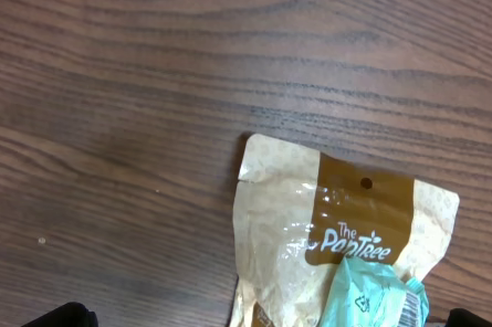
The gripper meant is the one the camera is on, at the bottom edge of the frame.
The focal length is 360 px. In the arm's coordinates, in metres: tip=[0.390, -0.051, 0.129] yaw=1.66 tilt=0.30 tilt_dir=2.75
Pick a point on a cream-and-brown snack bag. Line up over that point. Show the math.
Cream-and-brown snack bag: pixel (323, 208)
Going straight down, the gripper lands at: (237, 222)
Offset right in the image ≈ 0.048 m
Offset up in the image ≈ 0.008 m
Image right, in the arm's axes = (cos(yaw), sin(yaw)) = (cos(1.66), sin(1.66)) = (-0.089, 0.996)
Image up, in the arm's axes = (-sin(yaw), cos(yaw)) = (-0.996, -0.089)
Move = offset right * image right + offset up * image up = 0.048 * (-0.089, 0.996) + 0.008 * (-0.996, -0.089) = (-0.012, 0.047) m
Goal = tip + move = (0.390, -0.051) + (-0.012, 0.047) = (0.378, -0.004) m
Distance to move = sqrt((-0.012)^2 + 0.047^2) = 0.049 m
Lined up before the move (within 0.02 m)? 0.049 >= 0.02, so no
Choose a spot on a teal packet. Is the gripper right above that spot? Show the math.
Teal packet: pixel (377, 308)
Going straight down, the gripper lands at: (237, 222)
Offset right in the image ≈ 0.077 m
Offset up in the image ≈ -0.048 m
Image right, in the arm's axes = (cos(yaw), sin(yaw)) = (cos(1.66), sin(1.66)) = (-0.089, 0.996)
Image up, in the arm's axes = (-sin(yaw), cos(yaw)) = (-0.996, -0.089)
Move = offset right * image right + offset up * image up = 0.077 * (-0.089, 0.996) + (-0.048) * (-0.996, -0.089) = (0.041, 0.081) m
Goal = tip + move = (0.390, -0.051) + (0.041, 0.081) = (0.431, 0.030) m
Distance to move = sqrt(0.041^2 + 0.081^2) = 0.091 m
Lined up (within 0.02 m)? 0.091 >= 0.02, so no
